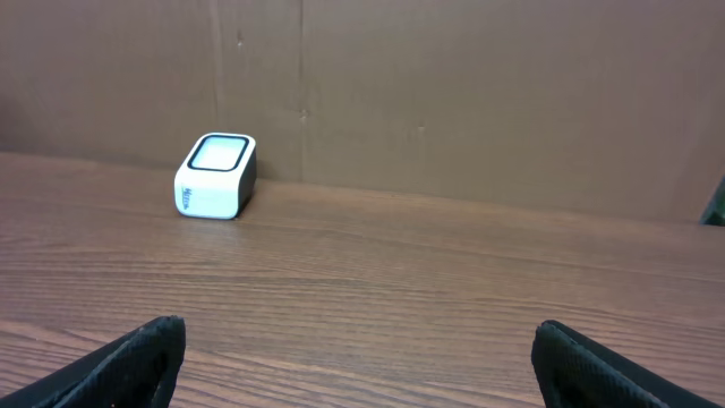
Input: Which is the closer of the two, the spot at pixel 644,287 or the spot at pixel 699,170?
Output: spot at pixel 644,287
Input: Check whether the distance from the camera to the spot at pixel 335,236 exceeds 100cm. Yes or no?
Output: no
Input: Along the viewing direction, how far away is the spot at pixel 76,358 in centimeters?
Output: 29.5
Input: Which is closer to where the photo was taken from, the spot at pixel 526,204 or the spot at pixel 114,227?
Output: spot at pixel 114,227
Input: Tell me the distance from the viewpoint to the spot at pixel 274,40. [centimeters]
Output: 56.0
